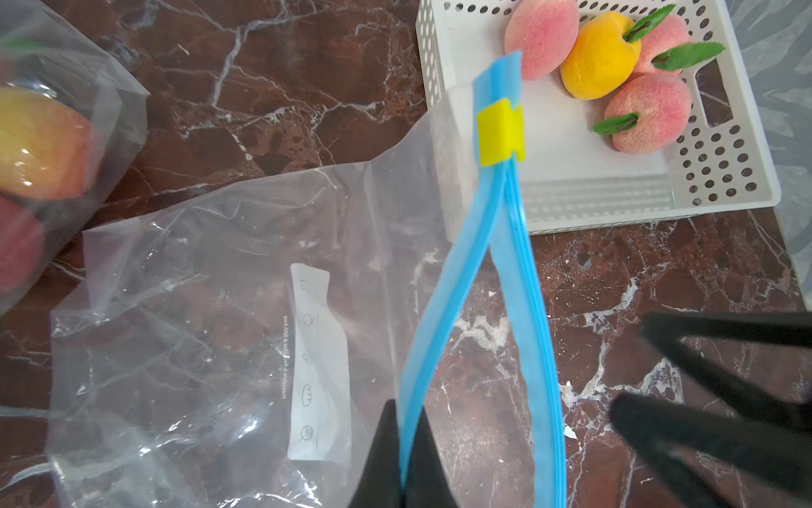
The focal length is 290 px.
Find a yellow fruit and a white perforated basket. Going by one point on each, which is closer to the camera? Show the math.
Yellow fruit: at (599, 64), depth ≈ 29.9 cm
White perforated basket: at (588, 186), depth ≈ 33.3 cm
Compare the depths: 29.9 < 33.3
Closer to the camera: yellow fruit
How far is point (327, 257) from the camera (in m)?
0.262
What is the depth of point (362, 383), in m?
0.250
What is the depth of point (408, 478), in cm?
6.6
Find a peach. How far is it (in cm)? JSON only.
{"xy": [542, 27], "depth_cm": 28.1}
